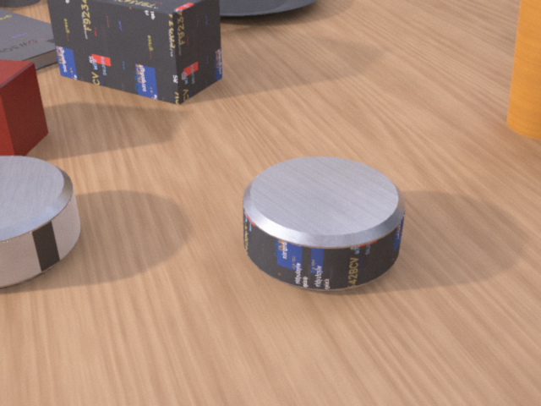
Which lies at a shorter distance from the camera: the point at (73, 24) or the can at (323, 223)?
can at (323, 223)
How far away does the point at (270, 90) sit from the point where this was shot? In m, please.
0.539
How far off is the point at (499, 83) from whoever took this picture? In m, please.
0.553
How far off is the point at (520, 390) from the can at (323, 223)? In m, please.
0.113
farther from camera: the point at (231, 17) or the point at (31, 75)?
point at (231, 17)
Can you measure the point at (31, 75) to the point at (73, 24)? In m, please.
0.104
Camera-to-point at (401, 374) range? In m, please.
0.283
